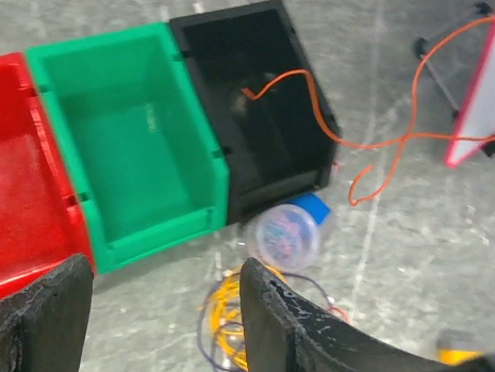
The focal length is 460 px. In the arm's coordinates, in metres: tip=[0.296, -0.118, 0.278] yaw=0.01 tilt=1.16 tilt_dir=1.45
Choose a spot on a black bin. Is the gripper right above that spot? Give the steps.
Black bin: pixel (240, 46)
Where the gripper would land: (89, 305)
Gap right in the picture ≈ 0.136 m
Gap up in the picture ≈ 0.264 m
Picture right, in the arm's axes = (cos(yaw), sin(yaw)) = (cos(0.01), sin(0.01)) = (1.000, 0.010)
Picture up, in the arm's axes = (-sin(yaw), cos(yaw)) = (-0.010, 1.000)
Move = gap right · picture right + gap up · picture up = 0.136 · (1.000, 0.010) + 0.264 · (-0.010, 1.000) = (0.133, 0.265) m
Target = tip + move = (0.296, -0.118) + (0.133, 0.265) = (0.429, 0.147) m
Distance to move = √(0.133² + 0.265²) = 0.297 m
Lined up (within 0.02 m)? 0.297 ≥ 0.02, so no
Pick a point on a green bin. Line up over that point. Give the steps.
Green bin: pixel (139, 148)
Where the gripper would land: (89, 305)
Gap right in the picture ≈ 0.038 m
Gap up in the picture ≈ 0.148 m
Picture right, in the arm's axes = (cos(yaw), sin(yaw)) = (cos(0.01), sin(0.01)) = (1.000, 0.010)
Picture up, in the arm's axes = (-sin(yaw), cos(yaw)) = (-0.010, 1.000)
Move = gap right · picture right + gap up · picture up = 0.038 · (1.000, 0.010) + 0.148 · (-0.010, 1.000) = (0.037, 0.148) m
Target = tip + move = (0.296, -0.118) + (0.037, 0.148) = (0.333, 0.030) m
Distance to move = √(0.037² + 0.148²) = 0.153 m
Lined up to begin with (within 0.02 m)? 0.153 ≥ 0.02, so no
